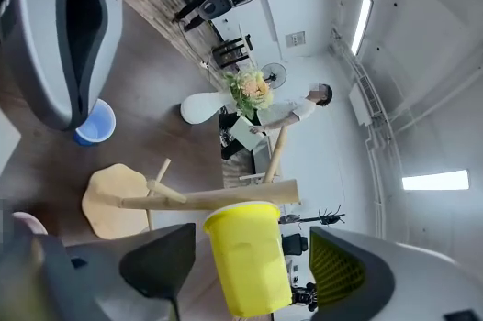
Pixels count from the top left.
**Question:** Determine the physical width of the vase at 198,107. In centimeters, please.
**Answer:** 8.3

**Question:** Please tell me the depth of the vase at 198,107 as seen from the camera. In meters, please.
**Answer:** 0.419

